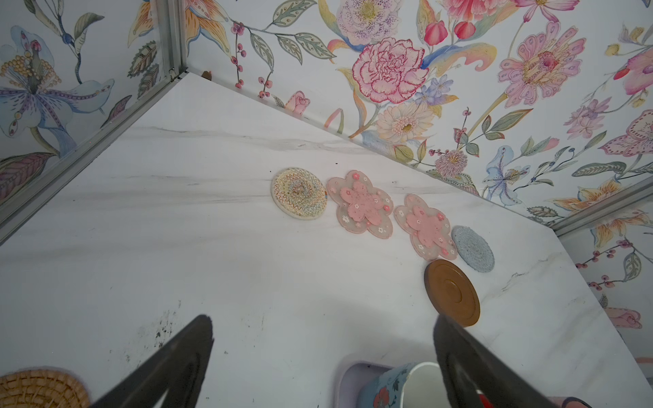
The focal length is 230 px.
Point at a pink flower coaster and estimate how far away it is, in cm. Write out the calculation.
Location: (366, 204)
Edges: (349, 171), (375, 235)
Size in the image = √((375 - 349)² + (235 - 171)²) = 69 px
Actual size ≈ 14.2 cm
Distance = focal length · actual size / size in the image = 230 · 14.2 / 69 = 47.3 cm
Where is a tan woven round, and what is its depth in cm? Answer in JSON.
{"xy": [60, 387], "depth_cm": 19.2}
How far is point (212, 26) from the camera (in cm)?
47.1
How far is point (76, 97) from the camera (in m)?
0.333
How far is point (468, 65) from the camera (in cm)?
48.4
